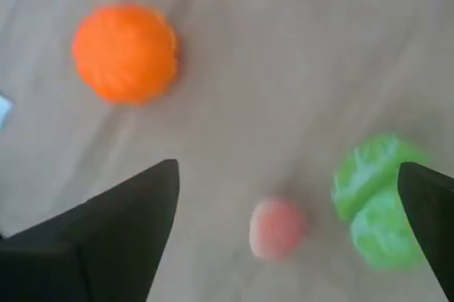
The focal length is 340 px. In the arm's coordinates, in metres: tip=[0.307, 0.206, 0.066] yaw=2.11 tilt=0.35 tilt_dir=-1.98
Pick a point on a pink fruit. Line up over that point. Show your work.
Pink fruit: at (279, 224)
Spot straight below the gripper: (311, 140)
Gap right in the image ~ -0.014 m
Gap up in the image ~ -0.038 m
Image right, in the arm's axes = (cos(yaw), sin(yaw)) = (cos(2.11), sin(2.11)) = (-0.513, 0.858)
Image up, in the arm's axes = (-sin(yaw), cos(yaw)) = (-0.858, -0.513)
Move = gap right * image right + gap up * image up = -0.014 * (-0.513, 0.858) + (-0.038) * (-0.858, -0.513) = (0.040, 0.007) m
Goal = tip + move = (0.307, 0.206) + (0.040, 0.007) = (0.347, 0.213) m
Length of the move = sqrt(0.040**2 + 0.007**2) = 0.041 m
Already lined up (within 0.02 m)? 0.041 >= 0.02, so no
